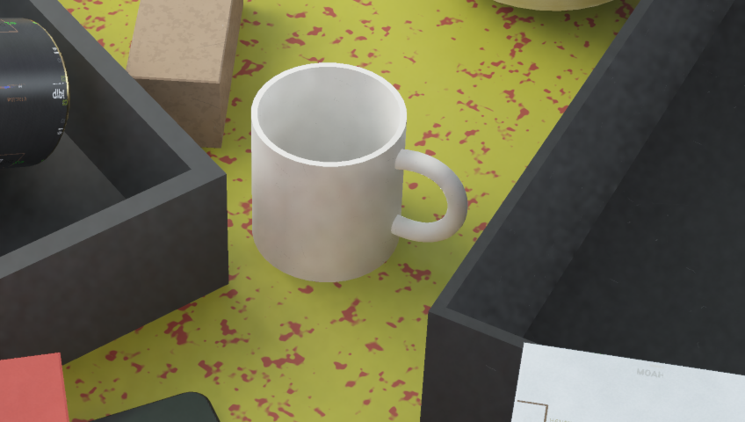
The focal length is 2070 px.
am i right that the mug at (337, 198) is further from camera than point (686, 70)
True or false? False.
am i right that point (357, 179) is further from camera than point (425, 75)
True or false? False.
Could you work out the distance between point (393, 109) and the mug at (337, 198) (millimetres)? It comes to 59 millimeters.
please estimate depth for point (393, 109)
(in millimetres) Somewhere near 1019 millimeters.
Tell me how far it is between point (357, 179) and point (686, 70). (in millimetres) roughly 247 millimeters
Depth estimate for point (116, 134), please. (in millimetres) Approximately 1037 millimeters.
Give me the range from the camera to point (434, 119). (in millimetres) That's 1119 millimeters.
